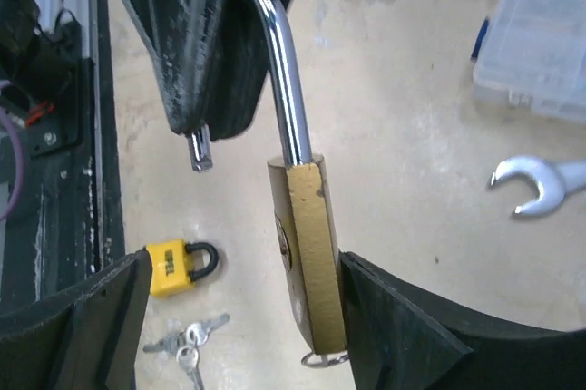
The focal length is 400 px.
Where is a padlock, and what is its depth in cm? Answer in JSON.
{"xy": [176, 276], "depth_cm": 34.0}
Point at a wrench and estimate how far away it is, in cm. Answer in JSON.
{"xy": [558, 179], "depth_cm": 29.8}
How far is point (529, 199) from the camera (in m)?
0.30
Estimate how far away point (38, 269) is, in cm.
40.7
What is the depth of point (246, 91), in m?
0.12
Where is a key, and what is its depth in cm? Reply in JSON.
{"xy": [187, 355], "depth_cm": 33.6}
